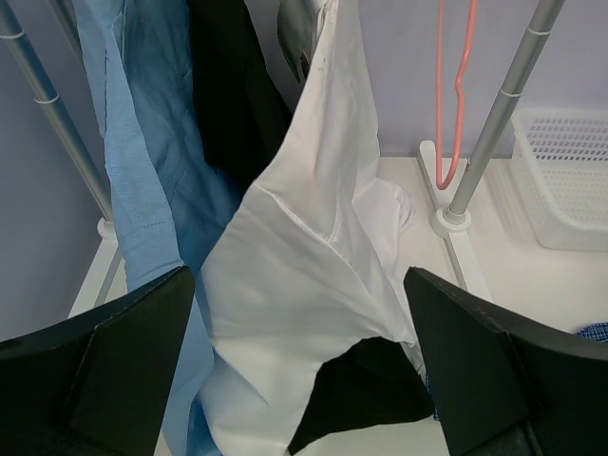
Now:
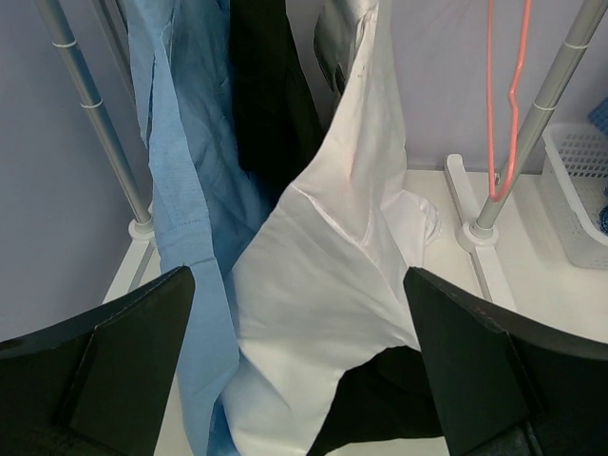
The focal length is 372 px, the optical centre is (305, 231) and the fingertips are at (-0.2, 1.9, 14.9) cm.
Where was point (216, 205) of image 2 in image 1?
[182, 204]
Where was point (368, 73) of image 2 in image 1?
[330, 65]
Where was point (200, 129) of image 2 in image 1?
[161, 125]
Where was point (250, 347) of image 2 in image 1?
[224, 346]
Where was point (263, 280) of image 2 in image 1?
[232, 280]
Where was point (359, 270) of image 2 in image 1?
[328, 266]
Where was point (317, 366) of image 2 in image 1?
[293, 360]
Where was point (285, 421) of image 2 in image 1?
[264, 416]
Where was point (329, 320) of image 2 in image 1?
[301, 316]
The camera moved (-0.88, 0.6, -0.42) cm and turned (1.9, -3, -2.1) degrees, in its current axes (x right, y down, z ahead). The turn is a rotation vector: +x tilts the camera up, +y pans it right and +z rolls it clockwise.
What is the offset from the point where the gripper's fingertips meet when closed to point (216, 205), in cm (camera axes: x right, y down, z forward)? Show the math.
In image 1: (182, 204)
Lens distortion: small
Corrected for the turn = (182, 204) rotated by (-1.9, 3, 2.1) degrees = (204, 213)
Disparity in x = 204 - 216 = -12 px
Pixels from centre = 204 - 305 = -101 px
Depth = (focal length * move right - pixels from centre * move ahead) / disparity = (372 * (-0.88) - (-101) * (-0.42)) / (-12) = (-327.36 - 42.42) / (-12) = -369.78 / (-12) = 30.8 cm
Right of the camera = (x - centre x) * depth / focal length = (216 - 305) * 30.8 / 372 = -7.4 cm
Down from the camera = (y - centre y) * depth / focal length = (205 - 231) * 30.8 / 372 = -2.2 cm
From the fingertips = (right, down, depth) - fingertips = (-7.4, -2.2, 30.8) - (-0.2, 1.9, 14.9) = (-7.2, -4.1, 15.9) cm
Between the fingers? no
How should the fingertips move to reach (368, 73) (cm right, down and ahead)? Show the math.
In image 1: (330, 65)
Lens distortion: small
Corrected for the turn = (330, 65) rotated by (-1.9, 3, 2.1) degrees = (355, 80)
Disparity in x = 355 - 368 = -13 px
Pixels from centre = 355 - 305 = 50 px
Depth = (focal length * move right - pixels from centre * move ahead) / disparity = (372 * (-0.88) - 50 * (-0.42)) / (-13) = (-327.36 - (-21)) / (-13) = -306.36 / (-13) = 23.6 cm
Right of the camera = (x - centre x) * depth / focal length = (368 - 305) * 23.6 / 372 = 4.0 cm
Down from the camera = (y - centre y) * depth / focal length = (73 - 231) * 23.6 / 372 = -10.0 cm
From the fingertips = (right, down, depth) - fingertips = (4.0, -10.0, 23.6) - (-0.2, 1.9, 14.9) = (4.2, -11.9, 8.7) cm
Between the fingers? no
